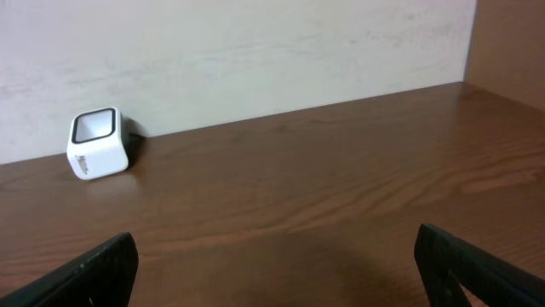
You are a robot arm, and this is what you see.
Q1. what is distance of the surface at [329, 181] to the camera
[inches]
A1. Maybe 15.3 in.

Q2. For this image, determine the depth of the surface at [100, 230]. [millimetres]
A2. The camera is 363 mm from the surface at [100, 230].

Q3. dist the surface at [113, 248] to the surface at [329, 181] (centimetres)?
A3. Best guess: 33.3 cm.

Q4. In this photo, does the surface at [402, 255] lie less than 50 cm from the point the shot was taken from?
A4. Yes.

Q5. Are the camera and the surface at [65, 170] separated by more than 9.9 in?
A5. Yes.

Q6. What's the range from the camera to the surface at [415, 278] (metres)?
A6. It's 0.253 m away.

